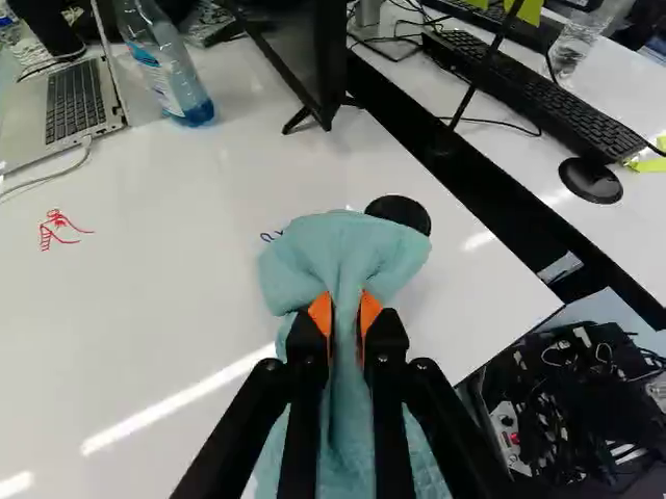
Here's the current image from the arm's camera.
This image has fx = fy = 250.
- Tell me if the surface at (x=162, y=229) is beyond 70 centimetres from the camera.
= No.
